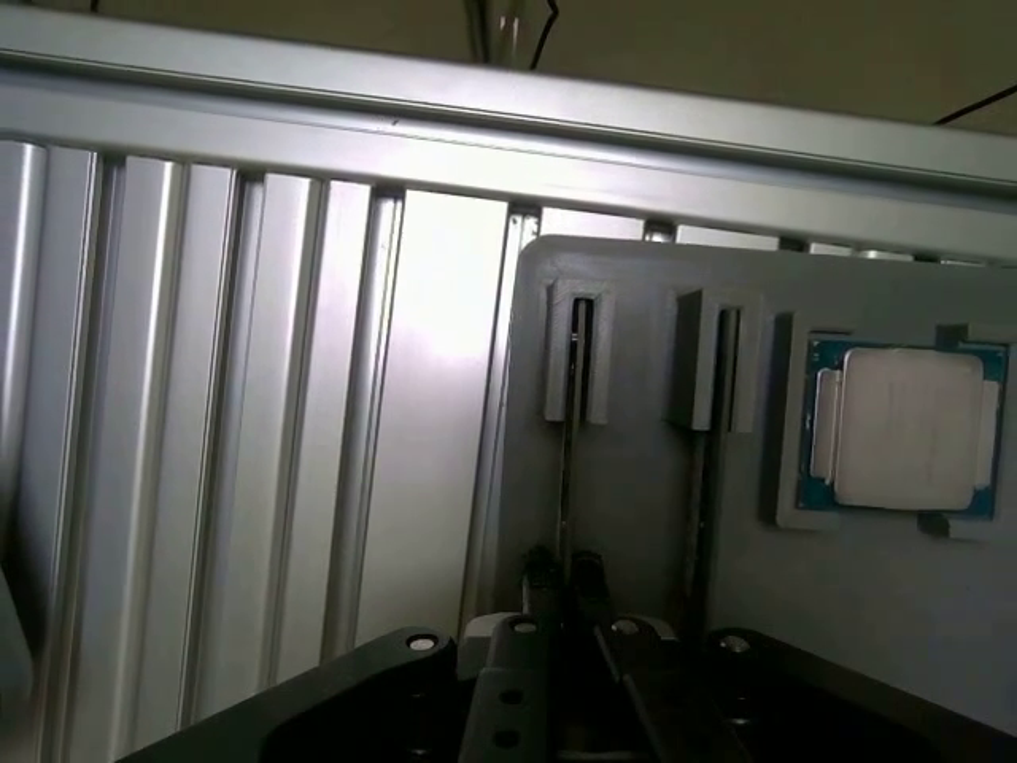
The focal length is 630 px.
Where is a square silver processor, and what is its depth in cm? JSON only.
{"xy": [906, 420], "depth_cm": 16.5}
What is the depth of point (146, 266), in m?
0.179
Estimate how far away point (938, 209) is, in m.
0.183
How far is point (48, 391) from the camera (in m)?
0.178
